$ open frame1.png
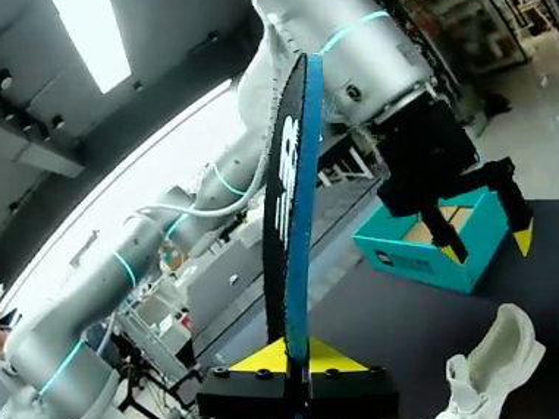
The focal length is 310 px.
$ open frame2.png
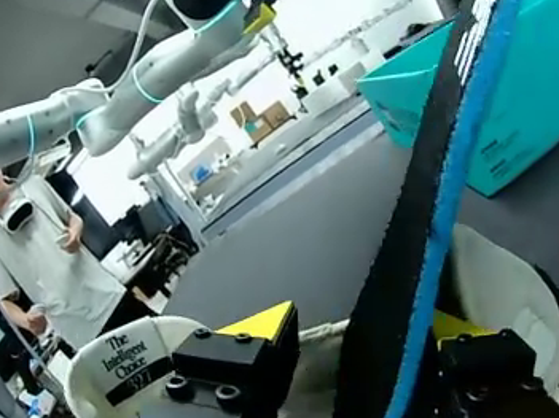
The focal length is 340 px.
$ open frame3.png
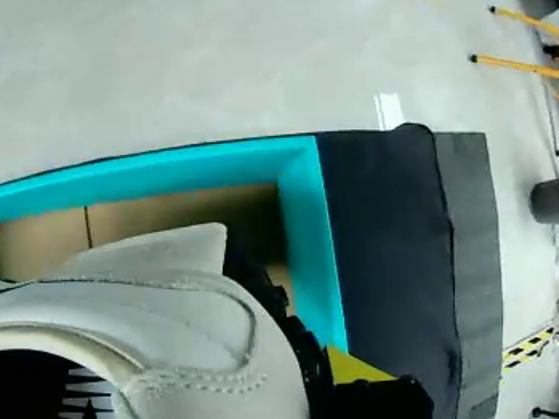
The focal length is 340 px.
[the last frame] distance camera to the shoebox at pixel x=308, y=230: 0.26 metres
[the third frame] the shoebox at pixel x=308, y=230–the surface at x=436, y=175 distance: 0.24 metres
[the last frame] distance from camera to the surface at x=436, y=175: 0.40 metres
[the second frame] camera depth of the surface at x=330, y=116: 1.55 metres
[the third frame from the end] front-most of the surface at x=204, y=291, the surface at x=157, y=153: the surface at x=204, y=291
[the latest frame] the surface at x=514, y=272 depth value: 1.32 metres
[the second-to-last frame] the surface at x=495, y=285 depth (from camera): 0.11 metres
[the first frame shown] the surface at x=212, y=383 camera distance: 0.08 metres
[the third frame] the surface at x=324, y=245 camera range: 0.23 metres
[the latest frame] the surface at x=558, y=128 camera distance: 1.46 metres
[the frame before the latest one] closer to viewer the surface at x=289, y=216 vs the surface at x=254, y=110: the surface at x=289, y=216
